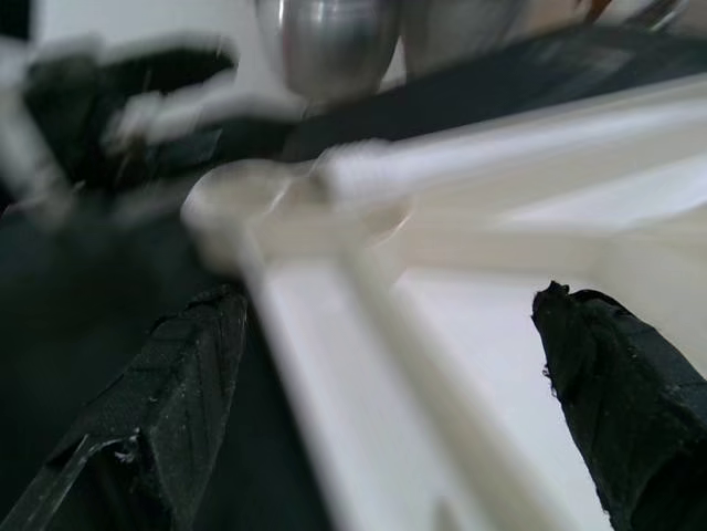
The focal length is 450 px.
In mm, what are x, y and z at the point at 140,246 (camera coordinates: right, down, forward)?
(-117, -9, 244)

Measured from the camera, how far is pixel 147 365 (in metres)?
0.069

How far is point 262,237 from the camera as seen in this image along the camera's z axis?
0.243 metres

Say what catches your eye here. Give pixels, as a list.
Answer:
- round corner socket (261, 200)

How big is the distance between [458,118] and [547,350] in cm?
28.9

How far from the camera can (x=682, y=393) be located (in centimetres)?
6.2

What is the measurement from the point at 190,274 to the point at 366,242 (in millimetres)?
93

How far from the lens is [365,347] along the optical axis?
186mm

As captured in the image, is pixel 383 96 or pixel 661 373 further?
pixel 383 96

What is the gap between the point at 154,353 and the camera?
0.072m

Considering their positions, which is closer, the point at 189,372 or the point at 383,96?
the point at 189,372

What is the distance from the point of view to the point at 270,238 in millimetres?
242

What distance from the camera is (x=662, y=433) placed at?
0.062 metres

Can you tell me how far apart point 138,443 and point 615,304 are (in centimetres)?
8.3

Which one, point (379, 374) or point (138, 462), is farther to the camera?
point (379, 374)

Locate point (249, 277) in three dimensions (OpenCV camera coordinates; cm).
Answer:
(-5.5, 0.8, 23.1)

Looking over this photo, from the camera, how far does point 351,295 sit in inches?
8.26

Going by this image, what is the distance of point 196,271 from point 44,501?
189 millimetres
